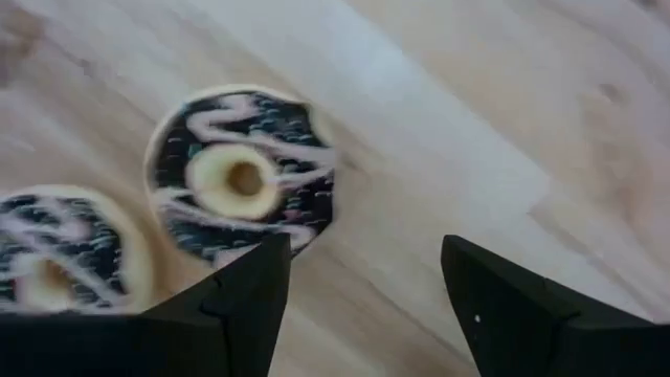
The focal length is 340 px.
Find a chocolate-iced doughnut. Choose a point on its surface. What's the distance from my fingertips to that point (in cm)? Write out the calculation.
Where the fingertips would meet: at (369, 248), depth ≈ 10.9 cm
Chocolate-iced doughnut: at (241, 163), depth ≈ 14.1 cm
Ahead = object depth − fingertip depth = 14.1 − 10.9 = 3.2 cm
Right of the fingertips ≈ -5.0 cm
Down from the fingertips ≈ -2.9 cm
Straight-line distance = √(ahead² + right² + down²) = √(3.2² + (-5.0)² + (-2.9)²) = 6.6 cm
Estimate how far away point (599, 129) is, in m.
0.160
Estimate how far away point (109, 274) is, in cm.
14.7
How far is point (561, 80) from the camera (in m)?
0.156
